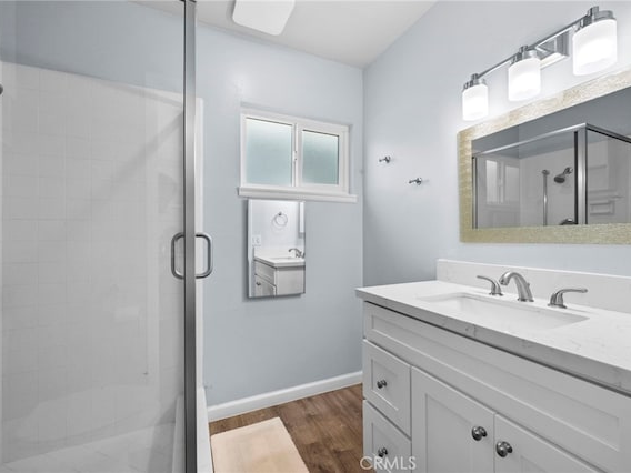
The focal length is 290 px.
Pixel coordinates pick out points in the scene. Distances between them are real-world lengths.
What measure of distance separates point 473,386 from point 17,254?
5.19 feet

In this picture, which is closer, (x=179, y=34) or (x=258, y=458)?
(x=179, y=34)

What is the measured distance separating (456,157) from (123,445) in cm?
202

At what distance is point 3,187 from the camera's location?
3.27 feet

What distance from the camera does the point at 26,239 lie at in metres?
1.03

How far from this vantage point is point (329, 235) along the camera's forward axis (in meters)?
2.16

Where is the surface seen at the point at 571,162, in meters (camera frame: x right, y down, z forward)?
(0.94, -0.27, 1.12)

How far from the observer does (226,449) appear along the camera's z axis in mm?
1526

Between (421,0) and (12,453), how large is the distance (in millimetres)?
2766

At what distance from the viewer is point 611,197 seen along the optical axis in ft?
3.34

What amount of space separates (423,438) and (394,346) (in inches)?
11.8

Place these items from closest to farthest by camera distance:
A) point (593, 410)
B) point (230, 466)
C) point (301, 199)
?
point (593, 410) → point (230, 466) → point (301, 199)

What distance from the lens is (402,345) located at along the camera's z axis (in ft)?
3.65

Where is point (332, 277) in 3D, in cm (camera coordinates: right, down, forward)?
(12, 30, 218)

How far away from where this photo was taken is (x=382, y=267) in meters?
2.07

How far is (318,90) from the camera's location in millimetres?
2123

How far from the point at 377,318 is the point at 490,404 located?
1.64 feet

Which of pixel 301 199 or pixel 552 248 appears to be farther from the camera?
pixel 301 199

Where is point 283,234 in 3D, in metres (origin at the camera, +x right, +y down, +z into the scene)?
(-0.22, -0.01, 1.97)

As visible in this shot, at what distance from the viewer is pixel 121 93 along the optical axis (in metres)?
1.22

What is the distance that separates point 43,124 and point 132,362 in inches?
39.6

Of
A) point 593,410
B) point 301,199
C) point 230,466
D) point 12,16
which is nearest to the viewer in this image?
point 593,410

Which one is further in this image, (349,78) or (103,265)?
(349,78)
